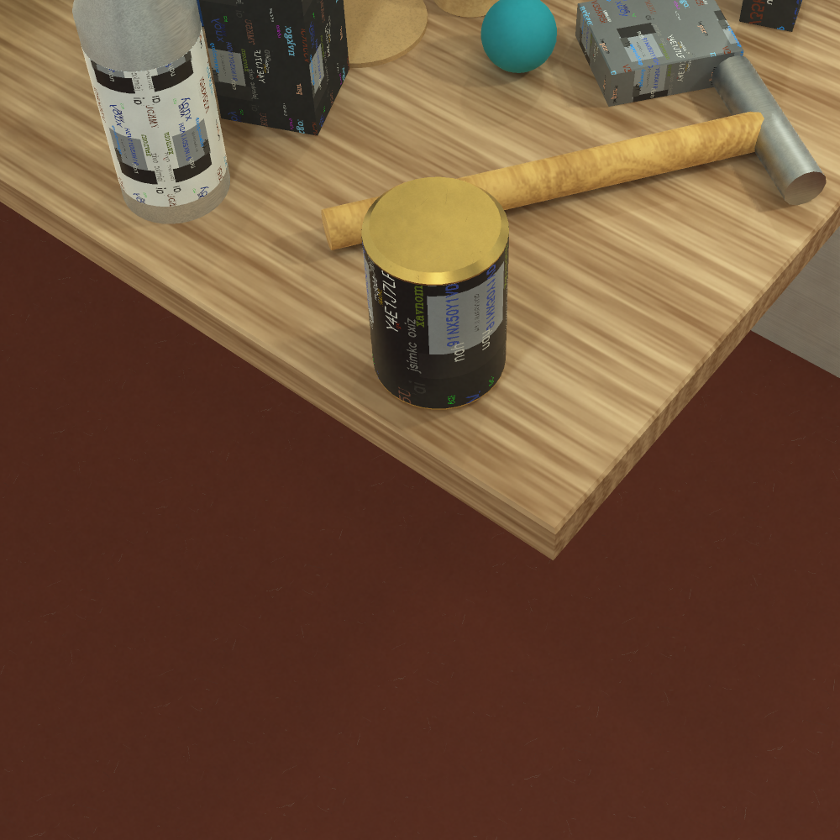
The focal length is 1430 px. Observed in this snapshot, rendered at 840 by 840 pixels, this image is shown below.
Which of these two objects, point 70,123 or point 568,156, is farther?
point 70,123

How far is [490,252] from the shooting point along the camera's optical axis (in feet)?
2.305

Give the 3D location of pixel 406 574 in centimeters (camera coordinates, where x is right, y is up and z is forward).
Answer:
(-1.7, -18.6, 172.8)

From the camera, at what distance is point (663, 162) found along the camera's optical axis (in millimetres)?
867

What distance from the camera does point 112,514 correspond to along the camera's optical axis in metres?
1.792

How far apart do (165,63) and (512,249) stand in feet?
0.743

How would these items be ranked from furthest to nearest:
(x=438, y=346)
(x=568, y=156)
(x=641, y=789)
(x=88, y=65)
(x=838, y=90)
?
(x=641, y=789), (x=838, y=90), (x=568, y=156), (x=88, y=65), (x=438, y=346)

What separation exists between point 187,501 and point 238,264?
0.985m

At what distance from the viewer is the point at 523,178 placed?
0.852 metres

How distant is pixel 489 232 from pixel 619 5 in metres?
0.307

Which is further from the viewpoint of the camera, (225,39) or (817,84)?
(817,84)

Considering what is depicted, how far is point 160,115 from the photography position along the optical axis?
0.804 meters

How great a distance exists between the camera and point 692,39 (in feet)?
3.009

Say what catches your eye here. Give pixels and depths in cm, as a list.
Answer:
- ball (518,34): 90.7 cm
- box (653,46): 91.4 cm

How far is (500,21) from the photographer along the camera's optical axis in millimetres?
909

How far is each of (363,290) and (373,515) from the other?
96.3cm

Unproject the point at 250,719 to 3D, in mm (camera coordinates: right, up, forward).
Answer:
(-192, -339, 1622)

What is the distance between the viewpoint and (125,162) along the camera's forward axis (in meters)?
0.840
